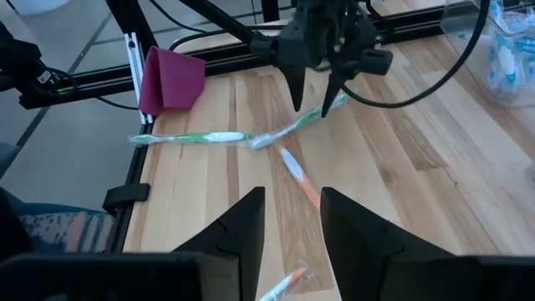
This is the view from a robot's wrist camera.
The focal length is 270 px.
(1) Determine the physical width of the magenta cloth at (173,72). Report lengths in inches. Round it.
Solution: 4in, roughly.
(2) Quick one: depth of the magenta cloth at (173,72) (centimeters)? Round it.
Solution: 44cm or so.
